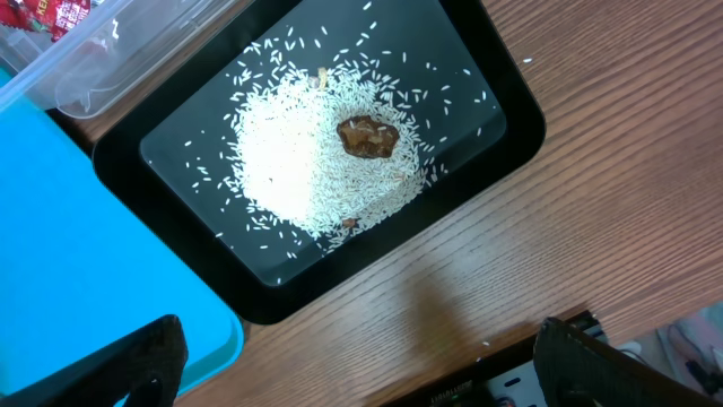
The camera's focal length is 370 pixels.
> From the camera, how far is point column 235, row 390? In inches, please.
14.8 inches
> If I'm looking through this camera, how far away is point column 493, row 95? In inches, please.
10.9 inches
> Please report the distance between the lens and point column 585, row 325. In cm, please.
34.0 centimeters
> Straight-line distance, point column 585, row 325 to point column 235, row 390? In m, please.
0.351 meters
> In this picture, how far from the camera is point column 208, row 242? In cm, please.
31.0 centimeters
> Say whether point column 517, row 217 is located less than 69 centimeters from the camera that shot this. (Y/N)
Y
